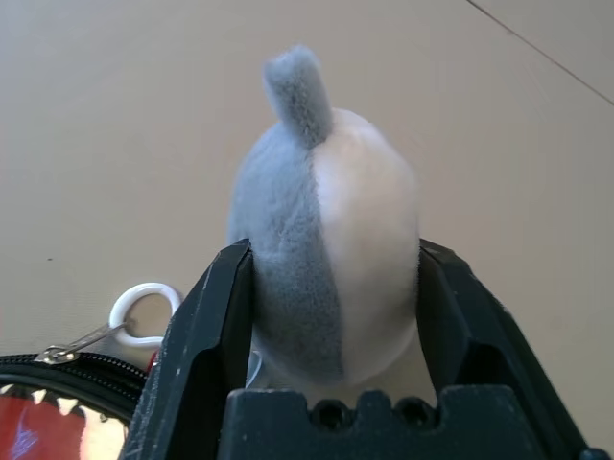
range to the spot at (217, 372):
78 mm.
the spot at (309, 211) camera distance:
96 mm.
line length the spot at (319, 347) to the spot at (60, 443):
93 mm.
